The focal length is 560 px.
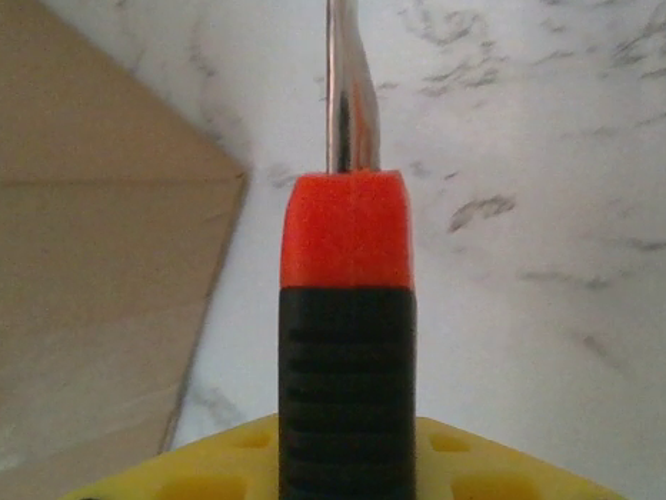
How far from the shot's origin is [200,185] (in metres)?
0.146

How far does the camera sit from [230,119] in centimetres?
16.2

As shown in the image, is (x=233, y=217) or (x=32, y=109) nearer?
(x=32, y=109)

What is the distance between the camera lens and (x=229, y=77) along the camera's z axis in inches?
6.34

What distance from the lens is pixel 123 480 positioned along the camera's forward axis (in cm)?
7.3

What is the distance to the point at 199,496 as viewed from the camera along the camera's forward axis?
0.076 meters

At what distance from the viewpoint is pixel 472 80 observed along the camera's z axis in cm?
11.1

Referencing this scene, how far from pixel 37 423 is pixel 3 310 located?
0.144 feet

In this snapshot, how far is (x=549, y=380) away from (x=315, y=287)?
0.065 metres

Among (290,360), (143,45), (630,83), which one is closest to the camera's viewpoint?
(290,360)

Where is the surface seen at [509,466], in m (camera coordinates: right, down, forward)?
(0.024, 0.029, 0.076)

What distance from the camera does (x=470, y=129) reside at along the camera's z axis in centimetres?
11.2

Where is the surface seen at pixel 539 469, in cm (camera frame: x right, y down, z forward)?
(2.8, 2.9, 7.5)

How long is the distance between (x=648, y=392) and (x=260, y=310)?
0.100 m

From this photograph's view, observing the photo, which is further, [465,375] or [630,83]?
[465,375]

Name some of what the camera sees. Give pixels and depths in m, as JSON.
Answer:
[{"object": "orange-and-black utility knife", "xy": [345, 352], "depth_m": 0.063}]

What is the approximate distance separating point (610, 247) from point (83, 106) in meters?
0.136

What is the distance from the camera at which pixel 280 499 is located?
0.210ft
